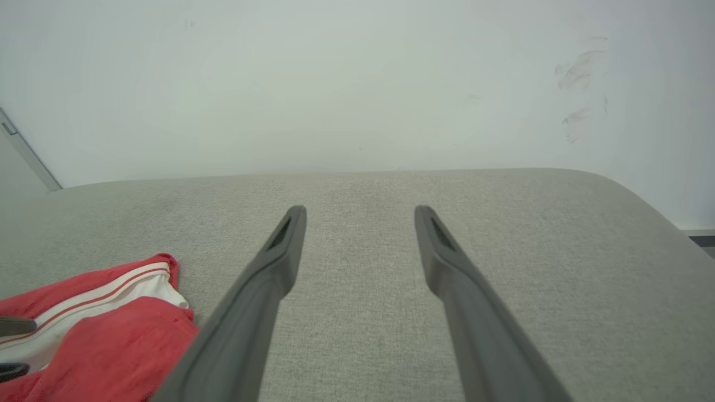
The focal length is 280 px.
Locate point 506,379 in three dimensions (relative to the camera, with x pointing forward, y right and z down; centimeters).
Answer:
(5.3, 3.0, 3.7)

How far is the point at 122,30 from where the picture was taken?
53.5 centimetres

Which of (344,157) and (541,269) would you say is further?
(344,157)

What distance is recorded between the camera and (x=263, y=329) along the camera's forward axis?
0.07m

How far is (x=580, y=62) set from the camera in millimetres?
488

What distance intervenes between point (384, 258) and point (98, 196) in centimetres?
54.9

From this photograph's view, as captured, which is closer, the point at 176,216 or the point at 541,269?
the point at 541,269

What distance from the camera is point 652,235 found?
0.969ft

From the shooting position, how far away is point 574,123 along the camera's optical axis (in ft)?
1.79

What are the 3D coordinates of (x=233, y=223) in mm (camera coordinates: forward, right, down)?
(355, -161, 35)

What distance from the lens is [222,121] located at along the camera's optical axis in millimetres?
621

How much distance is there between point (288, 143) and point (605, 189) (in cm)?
58.7

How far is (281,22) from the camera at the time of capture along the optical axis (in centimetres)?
50.4

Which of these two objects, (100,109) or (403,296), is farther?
(100,109)

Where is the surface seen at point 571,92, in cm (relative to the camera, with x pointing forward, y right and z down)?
(51.7, 41.8, -20.5)

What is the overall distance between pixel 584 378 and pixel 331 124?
21.69 inches

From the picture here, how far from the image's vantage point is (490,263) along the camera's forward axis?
27.0 cm

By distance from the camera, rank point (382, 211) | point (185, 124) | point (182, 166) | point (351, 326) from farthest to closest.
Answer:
point (182, 166), point (185, 124), point (382, 211), point (351, 326)

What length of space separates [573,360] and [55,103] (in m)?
1.08

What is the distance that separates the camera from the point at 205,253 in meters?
0.31

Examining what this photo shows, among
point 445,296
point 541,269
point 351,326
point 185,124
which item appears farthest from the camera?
point 185,124

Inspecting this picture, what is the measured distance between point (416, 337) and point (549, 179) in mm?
337

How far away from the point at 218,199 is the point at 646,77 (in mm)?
803
